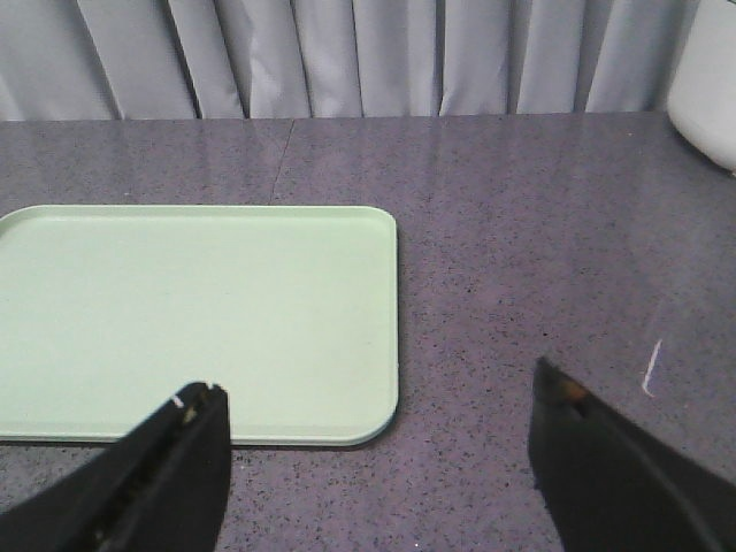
The gap from the gripper tips to the tray @ (x=131, y=301) is around 38.8 centimetres.
